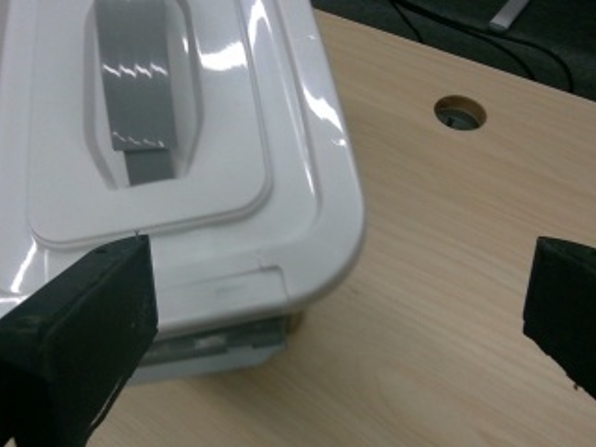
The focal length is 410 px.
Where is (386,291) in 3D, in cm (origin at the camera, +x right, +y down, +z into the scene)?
(6.3, 4.8, 28.8)

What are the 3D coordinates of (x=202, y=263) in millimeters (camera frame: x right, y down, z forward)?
(-39, 16, 166)

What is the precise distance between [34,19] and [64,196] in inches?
4.77

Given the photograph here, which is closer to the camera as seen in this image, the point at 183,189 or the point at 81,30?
the point at 183,189

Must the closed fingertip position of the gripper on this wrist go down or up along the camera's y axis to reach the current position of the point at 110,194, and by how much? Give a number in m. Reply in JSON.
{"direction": "up", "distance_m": 0.020}

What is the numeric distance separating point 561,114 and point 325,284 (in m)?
0.357

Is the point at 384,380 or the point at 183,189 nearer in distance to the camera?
the point at 183,189

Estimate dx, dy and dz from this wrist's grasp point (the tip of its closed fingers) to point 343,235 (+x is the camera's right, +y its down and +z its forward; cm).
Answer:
(0.8, -0.2, 5.1)

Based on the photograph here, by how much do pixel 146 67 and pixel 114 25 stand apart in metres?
0.025

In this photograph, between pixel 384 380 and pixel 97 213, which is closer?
pixel 97 213

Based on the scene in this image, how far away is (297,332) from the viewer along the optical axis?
0.274 metres

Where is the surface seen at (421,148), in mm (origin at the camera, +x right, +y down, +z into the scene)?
(111, -67, 360)

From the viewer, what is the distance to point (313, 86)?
188 mm

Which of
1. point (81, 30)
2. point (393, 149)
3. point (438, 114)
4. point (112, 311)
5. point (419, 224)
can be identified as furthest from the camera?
point (438, 114)

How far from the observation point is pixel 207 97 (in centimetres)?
20.4

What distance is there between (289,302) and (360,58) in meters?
0.354

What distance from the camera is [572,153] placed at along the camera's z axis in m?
0.355

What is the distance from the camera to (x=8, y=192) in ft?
0.610

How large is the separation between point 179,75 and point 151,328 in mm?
157

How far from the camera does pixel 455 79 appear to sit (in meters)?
0.413

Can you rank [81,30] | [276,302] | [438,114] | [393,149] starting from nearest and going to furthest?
1. [276,302]
2. [81,30]
3. [393,149]
4. [438,114]

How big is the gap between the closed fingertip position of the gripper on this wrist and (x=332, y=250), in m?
0.049

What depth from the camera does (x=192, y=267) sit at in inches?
6.49

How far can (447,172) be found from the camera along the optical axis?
0.345 meters

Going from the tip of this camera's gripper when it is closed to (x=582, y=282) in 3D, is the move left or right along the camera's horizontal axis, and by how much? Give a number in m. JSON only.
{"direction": "right", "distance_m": 0.042}

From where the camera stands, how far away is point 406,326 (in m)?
0.274

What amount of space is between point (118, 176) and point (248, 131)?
6.4cm
